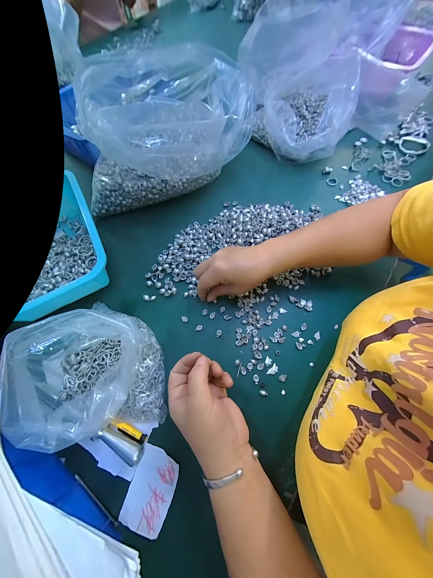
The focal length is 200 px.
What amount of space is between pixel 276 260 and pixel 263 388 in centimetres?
17.8

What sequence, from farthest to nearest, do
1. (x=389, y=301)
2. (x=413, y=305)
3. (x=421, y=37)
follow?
(x=421, y=37) → (x=389, y=301) → (x=413, y=305)

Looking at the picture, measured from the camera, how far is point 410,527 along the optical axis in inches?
3.82

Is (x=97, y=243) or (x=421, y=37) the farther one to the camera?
(x=421, y=37)

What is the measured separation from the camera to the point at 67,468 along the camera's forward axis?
0.818 ft

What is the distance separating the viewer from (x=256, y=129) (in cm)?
47.9

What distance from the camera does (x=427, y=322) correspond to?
161 millimetres

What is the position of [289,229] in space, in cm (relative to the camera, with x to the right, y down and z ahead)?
(13.4, -10.8, 36.3)

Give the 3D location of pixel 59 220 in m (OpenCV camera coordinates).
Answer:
(-0.326, -0.142, 0.413)

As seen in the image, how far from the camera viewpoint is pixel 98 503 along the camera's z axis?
23.4 cm

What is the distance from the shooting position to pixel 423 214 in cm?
20.9

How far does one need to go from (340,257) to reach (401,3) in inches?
22.43

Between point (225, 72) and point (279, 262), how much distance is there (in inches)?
13.73

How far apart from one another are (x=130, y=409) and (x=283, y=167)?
0.560m

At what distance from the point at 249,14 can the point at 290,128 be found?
80.9 centimetres

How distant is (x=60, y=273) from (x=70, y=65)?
0.784 meters

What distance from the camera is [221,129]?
345 millimetres

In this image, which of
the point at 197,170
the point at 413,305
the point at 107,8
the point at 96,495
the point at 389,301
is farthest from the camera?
the point at 107,8

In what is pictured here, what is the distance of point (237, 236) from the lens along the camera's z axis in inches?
14.70

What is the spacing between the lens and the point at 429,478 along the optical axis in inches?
4.23

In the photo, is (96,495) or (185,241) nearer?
(96,495)

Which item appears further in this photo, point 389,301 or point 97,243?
point 97,243

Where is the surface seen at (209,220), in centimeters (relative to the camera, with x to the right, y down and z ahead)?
(-1.4, -13.8, 40.4)
